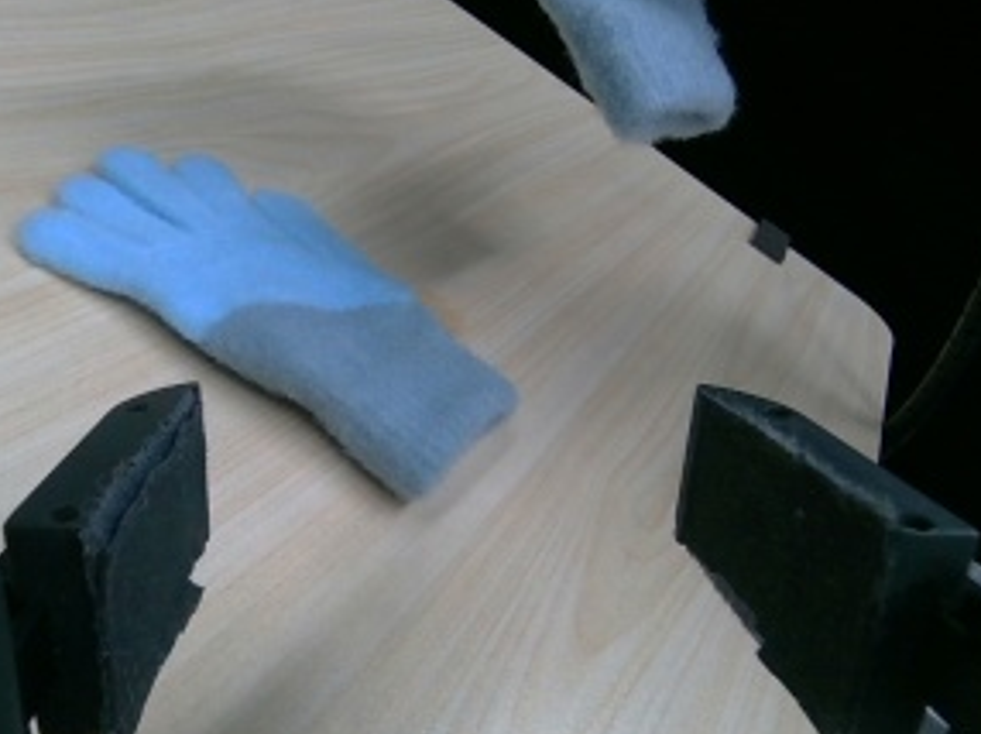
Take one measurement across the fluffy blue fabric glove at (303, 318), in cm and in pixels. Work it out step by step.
Actual span ≈ 13.0 cm
Edges: (82, 176), (481, 432)
Apparent span = √((481 − 82)² + (432 − 176)²) = 474 px
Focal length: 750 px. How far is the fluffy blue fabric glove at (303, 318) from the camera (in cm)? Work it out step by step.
Depth = focal length × actual span ÷ apparent span = 750 × 13.0 ÷ 474 = 20.6 cm
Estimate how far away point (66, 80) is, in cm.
24.4
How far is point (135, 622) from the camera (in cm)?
7.4
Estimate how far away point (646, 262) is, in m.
0.337
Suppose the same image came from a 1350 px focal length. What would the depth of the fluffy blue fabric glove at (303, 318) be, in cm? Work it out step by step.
Depth = focal length × actual span ÷ apparent span = 1350 × 13.0 ÷ 474 = 37.0 cm
